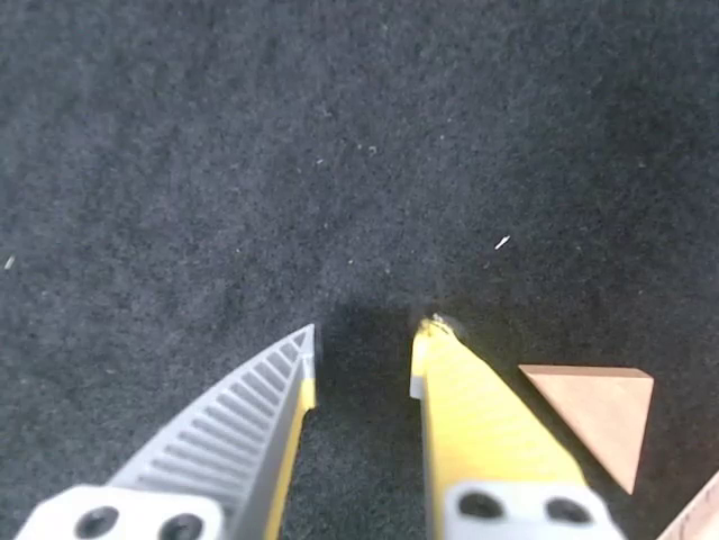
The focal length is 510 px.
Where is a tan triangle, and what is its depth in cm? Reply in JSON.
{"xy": [595, 411], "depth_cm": 13.3}
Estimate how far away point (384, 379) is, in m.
0.134
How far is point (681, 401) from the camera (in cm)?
14.0
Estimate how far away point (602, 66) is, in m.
0.122
